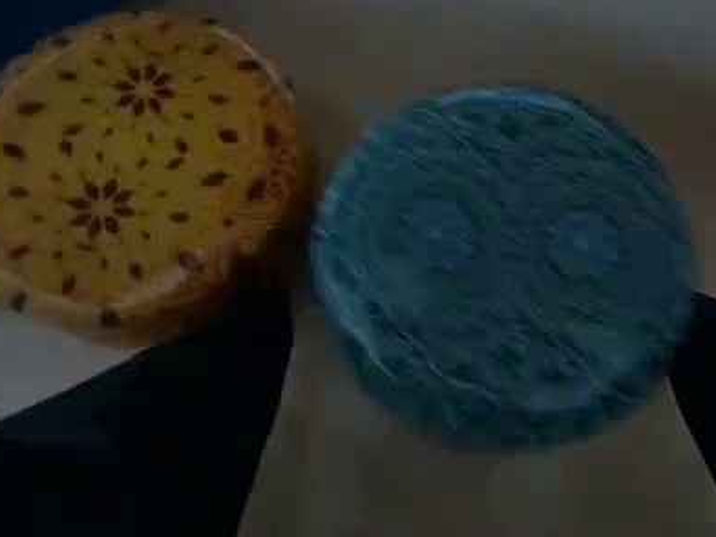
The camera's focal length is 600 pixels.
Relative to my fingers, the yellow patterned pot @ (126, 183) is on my left.
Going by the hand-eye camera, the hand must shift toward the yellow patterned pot up.
